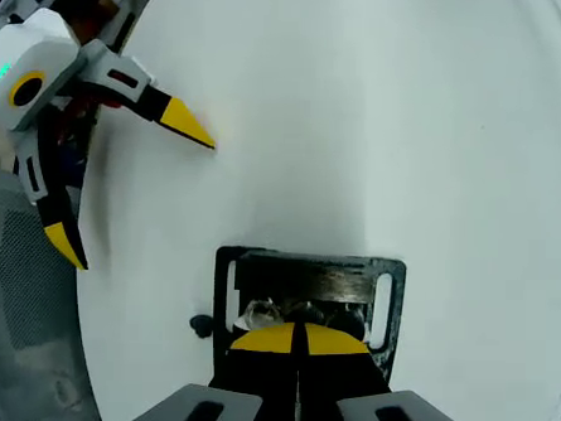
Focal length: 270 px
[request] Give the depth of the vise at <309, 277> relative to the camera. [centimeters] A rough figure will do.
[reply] 14 cm
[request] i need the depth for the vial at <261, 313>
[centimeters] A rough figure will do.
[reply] 14 cm
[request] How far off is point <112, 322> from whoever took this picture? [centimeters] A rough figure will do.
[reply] 22 cm
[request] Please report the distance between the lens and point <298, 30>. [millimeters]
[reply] 209 mm
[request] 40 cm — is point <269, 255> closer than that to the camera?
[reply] yep
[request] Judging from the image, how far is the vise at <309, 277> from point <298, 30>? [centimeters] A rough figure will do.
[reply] 21 cm
